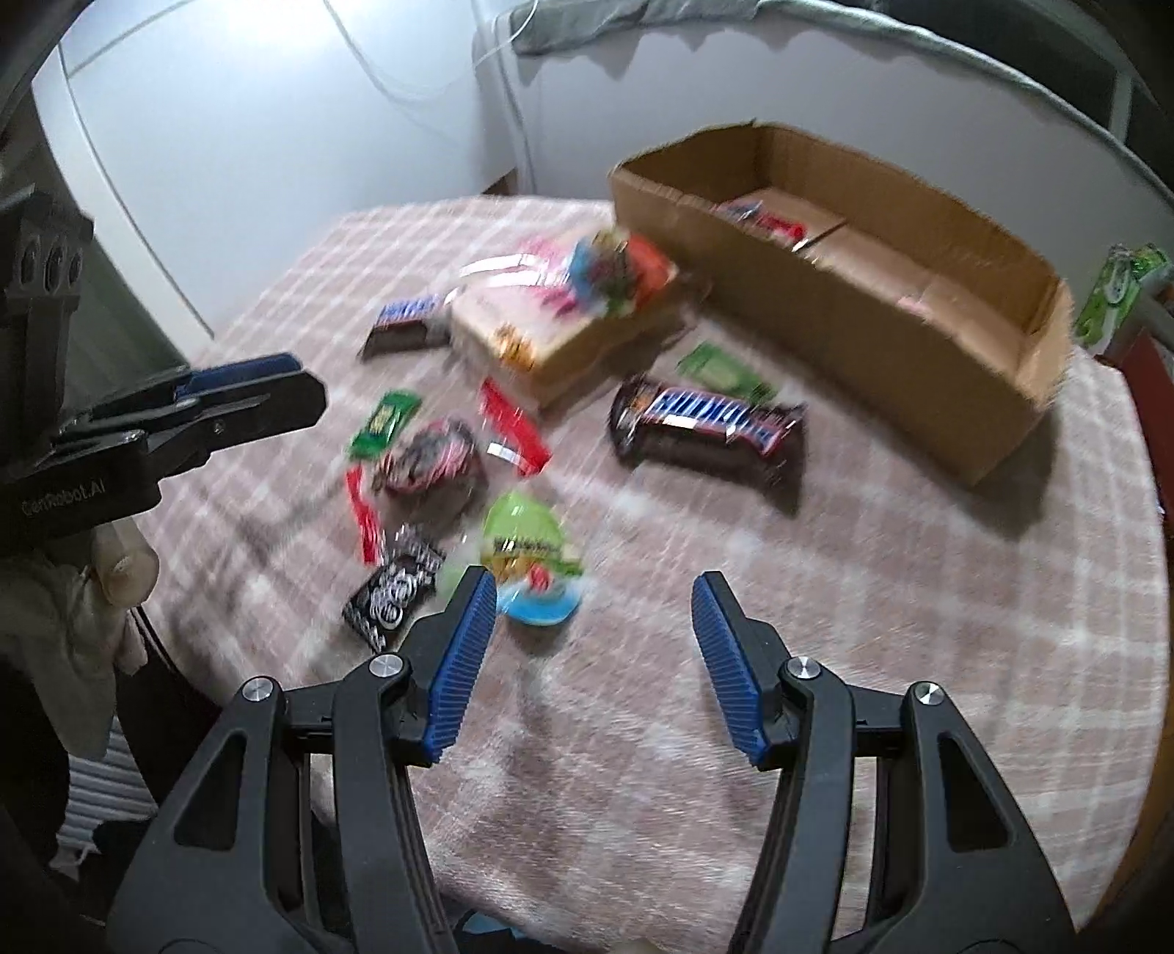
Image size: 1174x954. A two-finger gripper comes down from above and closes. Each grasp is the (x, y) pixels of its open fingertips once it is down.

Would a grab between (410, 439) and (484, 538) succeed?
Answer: Yes

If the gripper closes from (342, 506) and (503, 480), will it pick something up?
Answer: Yes

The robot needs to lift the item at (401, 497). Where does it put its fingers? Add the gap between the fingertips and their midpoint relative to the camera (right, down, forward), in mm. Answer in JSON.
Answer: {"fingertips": [[379, 451], [451, 574]], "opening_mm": 79, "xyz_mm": [-77, 18, 184]}

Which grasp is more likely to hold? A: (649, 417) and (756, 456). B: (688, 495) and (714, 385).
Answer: B

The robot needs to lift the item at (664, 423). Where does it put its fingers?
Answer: [[676, 511], [731, 379]]

